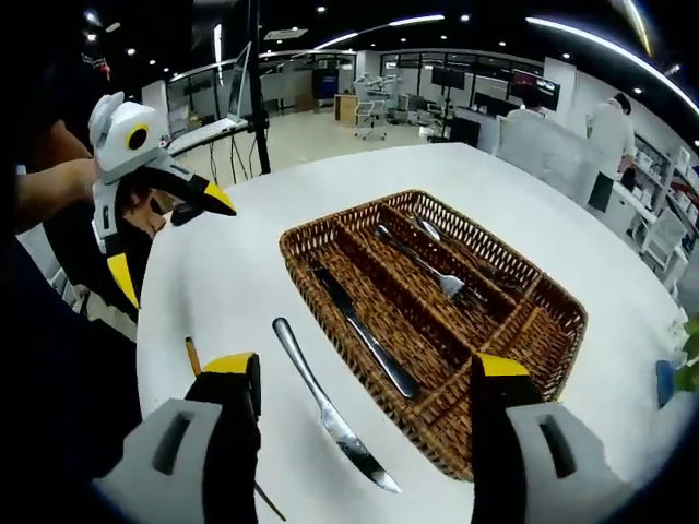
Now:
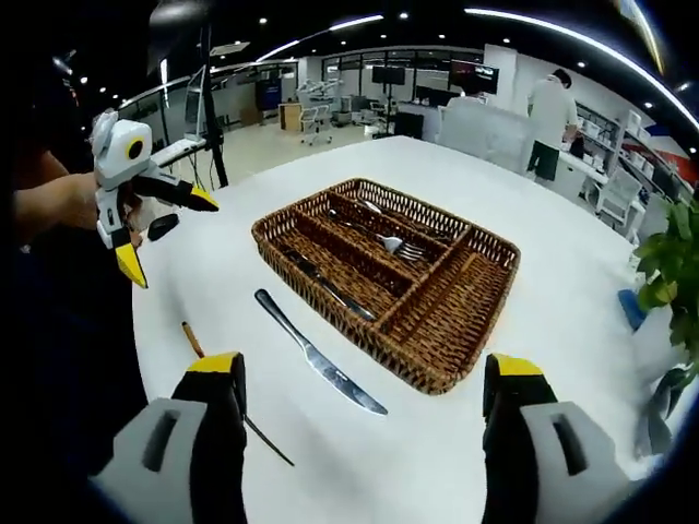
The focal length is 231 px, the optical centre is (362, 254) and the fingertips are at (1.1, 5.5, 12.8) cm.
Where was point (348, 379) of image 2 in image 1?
[367, 452]
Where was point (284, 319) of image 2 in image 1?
[303, 362]
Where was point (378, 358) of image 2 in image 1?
[410, 437]
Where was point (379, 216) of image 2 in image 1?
[437, 245]
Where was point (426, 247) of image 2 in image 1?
[490, 297]
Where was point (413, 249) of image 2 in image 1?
[473, 296]
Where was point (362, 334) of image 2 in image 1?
[396, 409]
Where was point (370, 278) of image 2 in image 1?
[417, 329]
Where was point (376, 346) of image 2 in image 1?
[409, 427]
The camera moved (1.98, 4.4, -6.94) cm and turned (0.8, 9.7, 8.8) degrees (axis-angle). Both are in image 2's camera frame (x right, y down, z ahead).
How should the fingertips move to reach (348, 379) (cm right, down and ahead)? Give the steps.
Same point in image 1: (367, 452)
Lens distortion: too large to triangulate
Depth by eye ≈ 21.7 cm
Right of the camera ≈ -1.5 cm
Down from the camera ≈ 13.1 cm
Offset = (right, down, depth) - fingertips = (-1.5, 13.1, 21.7) - (1.1, 5.5, 12.8) = (-2.6, 7.6, 8.9) cm
Between the fingers? no
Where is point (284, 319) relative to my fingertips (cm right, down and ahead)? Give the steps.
Same point in image 1: (303, 362)
Lens distortion: too large to triangulate
Depth by eye ≈ 26.9 cm
Right of the camera ≈ -9.7 cm
Down from the camera ≈ 8.1 cm
Offset = (right, down, depth) - fingertips = (-9.7, 8.1, 26.9) - (1.1, 5.5, 12.8) = (-10.8, 2.6, 14.1) cm
Between the fingers? no
